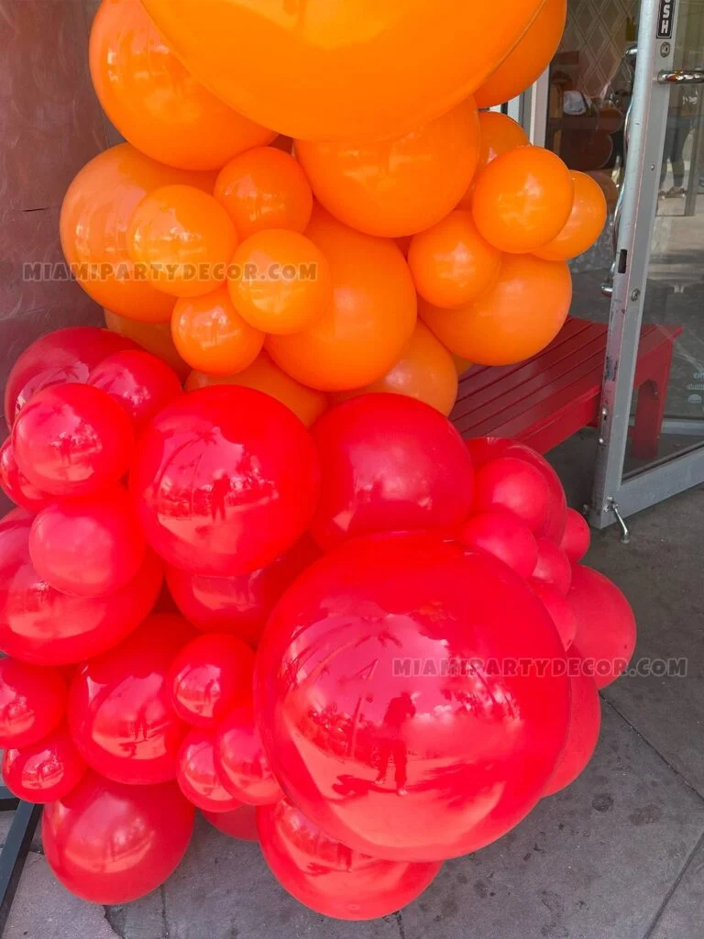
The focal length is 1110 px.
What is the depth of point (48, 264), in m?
1.863
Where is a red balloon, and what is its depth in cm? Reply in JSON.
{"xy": [409, 696], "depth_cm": 124.9}
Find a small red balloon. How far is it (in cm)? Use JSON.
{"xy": [336, 868], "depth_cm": 155.2}
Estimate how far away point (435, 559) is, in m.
1.343
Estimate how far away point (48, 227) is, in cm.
183.0
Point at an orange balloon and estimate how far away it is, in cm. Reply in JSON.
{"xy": [397, 174], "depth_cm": 143.2}
